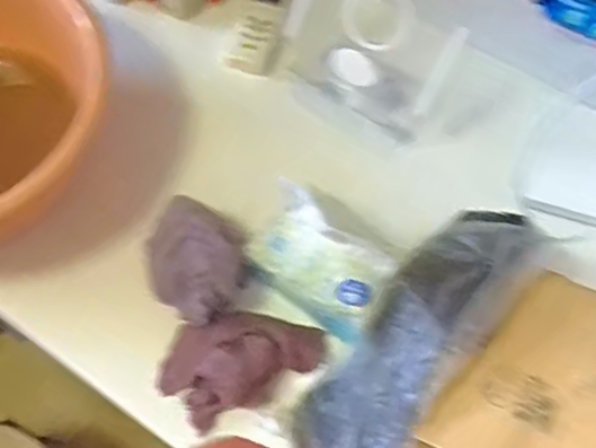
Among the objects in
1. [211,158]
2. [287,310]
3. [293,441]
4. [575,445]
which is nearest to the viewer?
[575,445]

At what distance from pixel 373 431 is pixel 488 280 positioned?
16.0 cm

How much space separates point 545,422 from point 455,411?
0.216 feet

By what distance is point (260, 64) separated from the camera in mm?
774

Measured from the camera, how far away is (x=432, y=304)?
584mm

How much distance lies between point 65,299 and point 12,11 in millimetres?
298

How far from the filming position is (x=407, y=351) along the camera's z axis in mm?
582

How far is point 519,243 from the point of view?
2.034 ft

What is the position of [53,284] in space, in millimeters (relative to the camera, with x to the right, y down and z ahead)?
(-241, 60, 705)

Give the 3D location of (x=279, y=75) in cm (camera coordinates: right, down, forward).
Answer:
(-1.9, -15.9, 76.4)

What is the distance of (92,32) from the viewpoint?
2.010ft

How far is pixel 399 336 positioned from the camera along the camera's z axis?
0.593 m

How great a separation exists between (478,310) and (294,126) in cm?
28.3

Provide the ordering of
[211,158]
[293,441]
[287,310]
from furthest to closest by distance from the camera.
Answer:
1. [211,158]
2. [287,310]
3. [293,441]

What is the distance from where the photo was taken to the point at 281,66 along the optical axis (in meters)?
0.763

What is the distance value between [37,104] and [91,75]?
224mm

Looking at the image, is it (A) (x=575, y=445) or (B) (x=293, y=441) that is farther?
(B) (x=293, y=441)

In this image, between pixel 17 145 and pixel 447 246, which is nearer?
pixel 447 246

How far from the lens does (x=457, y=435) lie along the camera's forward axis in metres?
0.551

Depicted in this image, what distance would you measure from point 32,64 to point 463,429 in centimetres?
57.4

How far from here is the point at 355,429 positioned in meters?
0.562

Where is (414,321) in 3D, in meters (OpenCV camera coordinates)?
(0.095, 0.079, 0.593)
